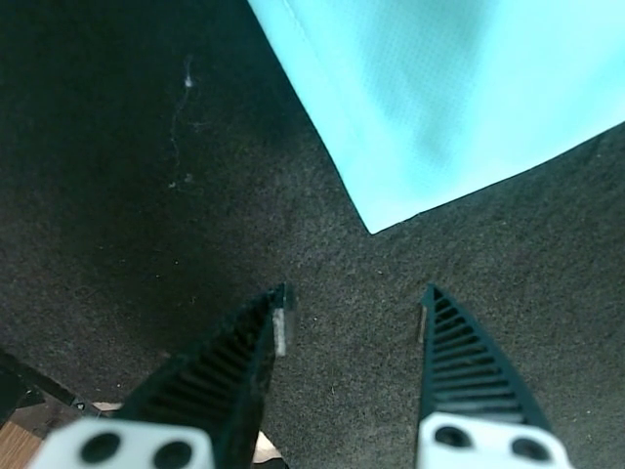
**Question:** So how far away from us is point (x=611, y=193) in this picture?
**Answer:** approximately 146 mm

**Question:** So how far away from us is point (x=607, y=300) in this picture?
**Answer:** approximately 167 mm

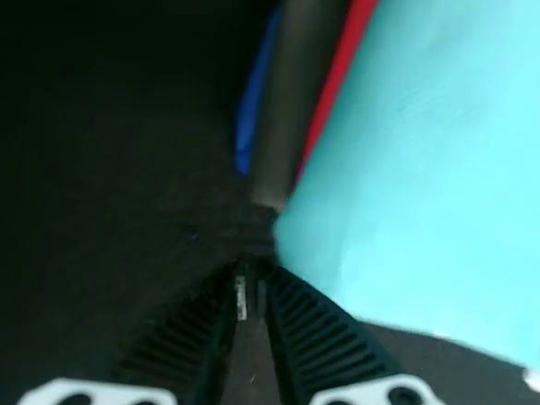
**Question:** So how far away from us is point (x=318, y=363) in this picture?
**Answer:** approximately 88 mm

**Question:** So how far away from us is point (x=14, y=17) in this picture?
**Answer:** approximately 179 mm

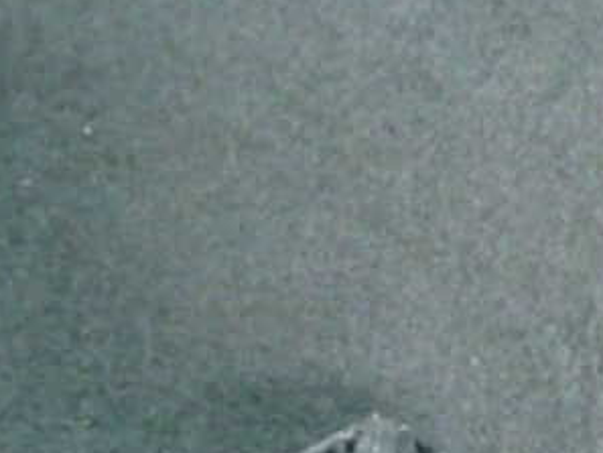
**Question:** So how far away from us is point (x=149, y=63) in this picture?
**Answer:** approximately 177 mm

**Question:** So how far away from us is point (x=57, y=352) in this picture?
**Answer:** approximately 168 mm

